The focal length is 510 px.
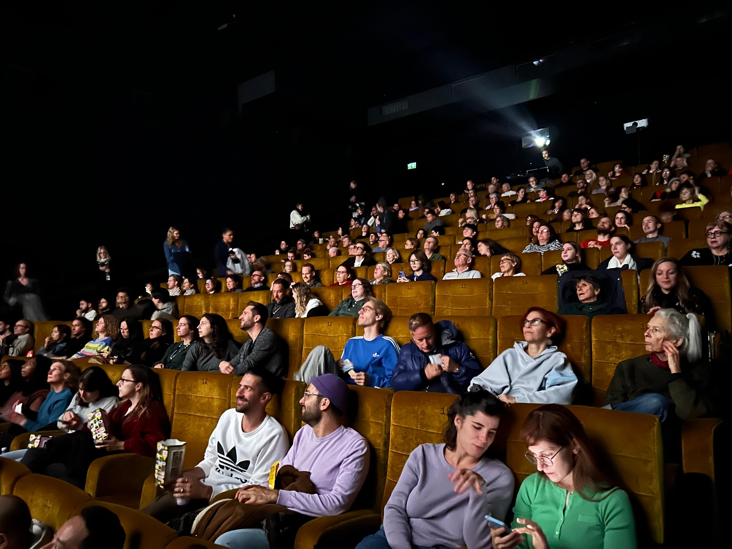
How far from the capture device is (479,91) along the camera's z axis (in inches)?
268

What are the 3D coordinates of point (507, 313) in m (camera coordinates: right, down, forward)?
(0.62, 0.17, 2.21)

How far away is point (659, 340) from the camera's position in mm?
1367

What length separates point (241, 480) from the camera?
4.72ft

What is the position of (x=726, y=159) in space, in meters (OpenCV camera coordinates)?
(3.24, -1.03, 4.55)

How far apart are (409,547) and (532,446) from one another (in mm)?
331

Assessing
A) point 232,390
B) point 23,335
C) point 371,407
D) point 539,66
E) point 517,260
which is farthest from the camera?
point 539,66

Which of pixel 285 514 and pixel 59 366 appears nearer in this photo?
pixel 285 514

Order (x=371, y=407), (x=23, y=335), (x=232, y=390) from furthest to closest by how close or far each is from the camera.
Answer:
(x=23, y=335)
(x=232, y=390)
(x=371, y=407)

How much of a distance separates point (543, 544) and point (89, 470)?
4.39 ft

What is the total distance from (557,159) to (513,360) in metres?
5.59

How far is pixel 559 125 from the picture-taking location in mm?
6926

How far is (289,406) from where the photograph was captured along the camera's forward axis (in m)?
1.53

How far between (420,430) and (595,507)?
0.43m

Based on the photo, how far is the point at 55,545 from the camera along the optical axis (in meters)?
0.96

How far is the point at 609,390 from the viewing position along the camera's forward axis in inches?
55.5

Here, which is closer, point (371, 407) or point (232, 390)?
point (371, 407)

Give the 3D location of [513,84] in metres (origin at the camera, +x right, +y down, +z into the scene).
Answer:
(1.90, -2.44, 6.51)

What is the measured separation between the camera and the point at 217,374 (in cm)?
175

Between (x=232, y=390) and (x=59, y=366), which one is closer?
(x=232, y=390)

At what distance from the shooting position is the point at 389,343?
6.61ft

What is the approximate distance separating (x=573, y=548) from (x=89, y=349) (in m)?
2.96

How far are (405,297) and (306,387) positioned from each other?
1.09 meters
